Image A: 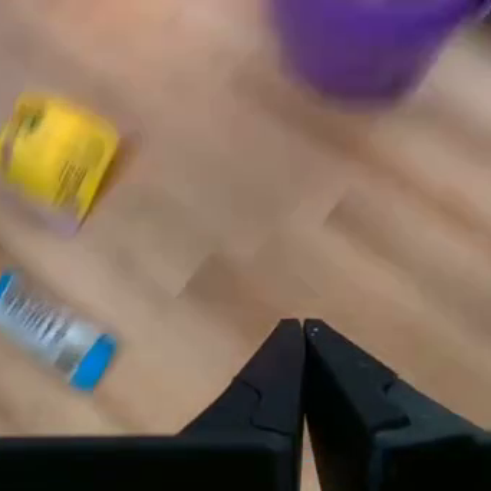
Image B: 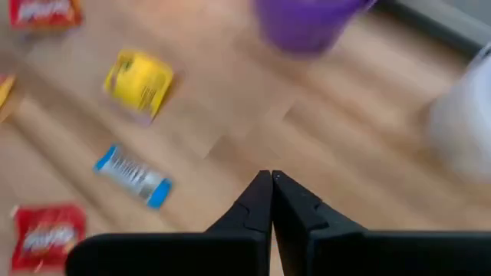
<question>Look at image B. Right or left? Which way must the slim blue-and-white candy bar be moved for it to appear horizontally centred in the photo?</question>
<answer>right</answer>
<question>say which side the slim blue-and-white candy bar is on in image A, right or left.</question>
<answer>left</answer>
